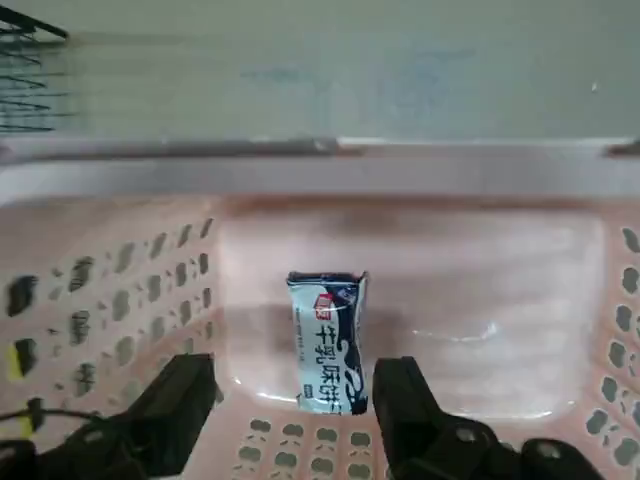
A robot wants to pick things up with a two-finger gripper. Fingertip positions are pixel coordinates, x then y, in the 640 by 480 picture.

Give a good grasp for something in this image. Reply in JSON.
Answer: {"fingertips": [[283, 337], [379, 338]]}

